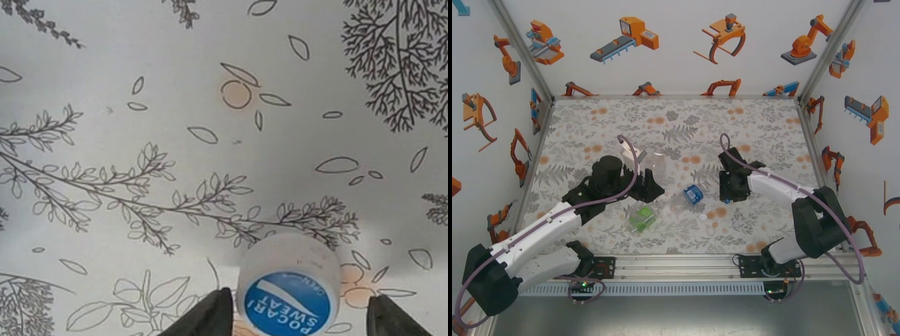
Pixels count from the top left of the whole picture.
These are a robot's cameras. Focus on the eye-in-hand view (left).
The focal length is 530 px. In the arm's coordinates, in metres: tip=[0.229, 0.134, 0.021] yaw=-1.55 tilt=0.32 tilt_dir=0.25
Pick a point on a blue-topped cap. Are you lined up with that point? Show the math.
Blue-topped cap: at (288, 296)
Where the gripper would land: (298, 303)
Gap right in the image ≈ -0.003 m
Gap up in the image ≈ 0.005 m
Image right, in the arm's axes = (cos(yaw), sin(yaw)) = (cos(-1.55), sin(-1.55)) = (0.021, -1.000)
Image up, in the arm's axes = (-sin(yaw), cos(yaw)) = (1.000, 0.021)
Move = gap right × image right + gap up × image up = -0.003 × (0.021, -1.000) + 0.005 × (1.000, 0.021) = (0.005, 0.003) m
Target = tip + move = (0.229, 0.134) + (0.005, 0.003) = (0.234, 0.137) m
Length of the move = √(0.005² + 0.003²) = 0.006 m
Lined up (within 0.02 m)? 0.006 < 0.02, so yes
